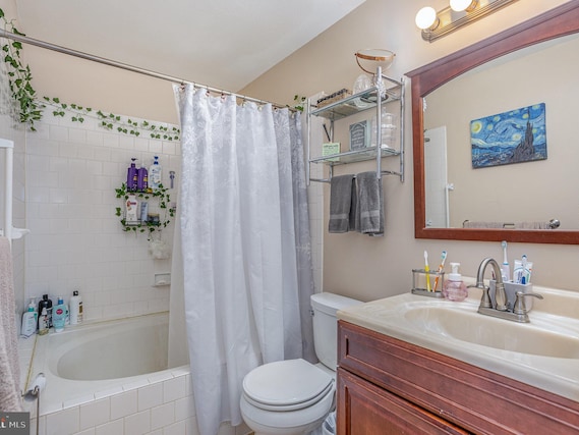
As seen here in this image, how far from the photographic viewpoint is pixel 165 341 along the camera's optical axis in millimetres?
2352

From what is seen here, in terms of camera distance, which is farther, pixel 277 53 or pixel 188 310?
pixel 277 53

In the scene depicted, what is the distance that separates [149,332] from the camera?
7.66ft

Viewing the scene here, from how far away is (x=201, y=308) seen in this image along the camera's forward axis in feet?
5.27

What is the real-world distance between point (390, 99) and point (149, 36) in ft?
5.69

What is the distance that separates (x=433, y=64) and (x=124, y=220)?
7.66 feet

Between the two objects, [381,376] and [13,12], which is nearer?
[381,376]

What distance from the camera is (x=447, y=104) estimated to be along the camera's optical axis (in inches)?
56.0

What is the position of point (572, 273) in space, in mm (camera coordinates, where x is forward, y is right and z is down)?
(1069, 985, 195)

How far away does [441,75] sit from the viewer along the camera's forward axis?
56.4 inches

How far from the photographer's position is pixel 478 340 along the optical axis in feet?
3.54

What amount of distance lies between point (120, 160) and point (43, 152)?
1.59ft

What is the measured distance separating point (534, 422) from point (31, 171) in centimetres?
284

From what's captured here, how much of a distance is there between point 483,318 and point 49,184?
2.70m

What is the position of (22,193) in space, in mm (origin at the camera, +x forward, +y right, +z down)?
(1983, -1779, -163)

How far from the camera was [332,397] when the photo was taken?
1440 millimetres

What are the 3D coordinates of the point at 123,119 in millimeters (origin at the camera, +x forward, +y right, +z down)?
(2437, -1354, -796)

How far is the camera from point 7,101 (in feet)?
5.06

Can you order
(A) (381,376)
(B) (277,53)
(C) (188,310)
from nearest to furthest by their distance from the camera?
1. (A) (381,376)
2. (C) (188,310)
3. (B) (277,53)

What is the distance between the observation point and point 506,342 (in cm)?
102

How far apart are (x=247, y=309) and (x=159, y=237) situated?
1206 mm

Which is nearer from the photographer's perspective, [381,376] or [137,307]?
[381,376]

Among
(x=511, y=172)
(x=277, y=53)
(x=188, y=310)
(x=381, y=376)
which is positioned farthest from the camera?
(x=277, y=53)
